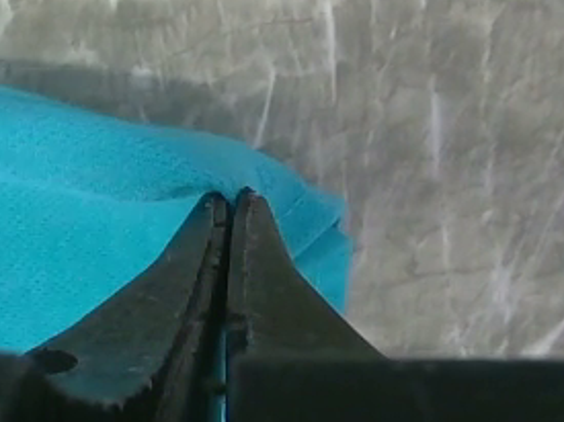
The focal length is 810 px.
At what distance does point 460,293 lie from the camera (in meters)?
0.232

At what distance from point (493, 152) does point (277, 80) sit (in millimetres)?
65

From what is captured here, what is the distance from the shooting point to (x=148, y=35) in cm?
18.0

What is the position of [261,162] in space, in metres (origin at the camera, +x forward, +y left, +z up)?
(0.191, 0.005, 0.012)

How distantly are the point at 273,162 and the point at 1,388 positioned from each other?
16.2cm

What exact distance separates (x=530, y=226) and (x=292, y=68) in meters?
0.086

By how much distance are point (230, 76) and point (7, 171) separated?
0.181 feet

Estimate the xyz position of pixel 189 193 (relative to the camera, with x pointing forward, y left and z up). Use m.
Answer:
(0.176, 0.020, 0.004)

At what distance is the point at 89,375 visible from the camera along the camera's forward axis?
7.2cm

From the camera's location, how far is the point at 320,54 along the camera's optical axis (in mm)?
194

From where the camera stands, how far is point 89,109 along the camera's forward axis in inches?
7.18

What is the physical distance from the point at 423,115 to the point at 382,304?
0.053 m

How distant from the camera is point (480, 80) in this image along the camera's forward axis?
0.210 metres

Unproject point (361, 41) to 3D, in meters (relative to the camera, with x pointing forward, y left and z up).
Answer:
(0.196, -0.020, 0.042)

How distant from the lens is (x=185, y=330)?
0.088 metres

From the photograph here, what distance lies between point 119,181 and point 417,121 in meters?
0.079

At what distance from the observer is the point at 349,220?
0.698 ft

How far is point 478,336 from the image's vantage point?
239 millimetres
